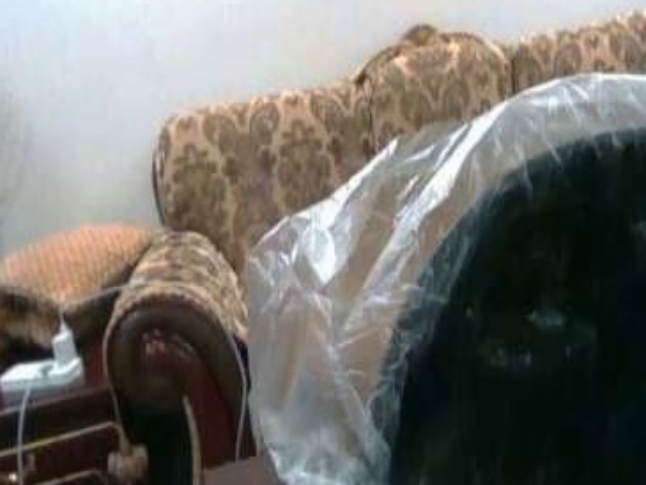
[INFO] depth of point column 172, row 429: 1.49 m
[INFO] sensor-to-point column 337, row 275 distance: 0.23 m
[INFO] point column 165, row 275 range from camera: 1.54 m
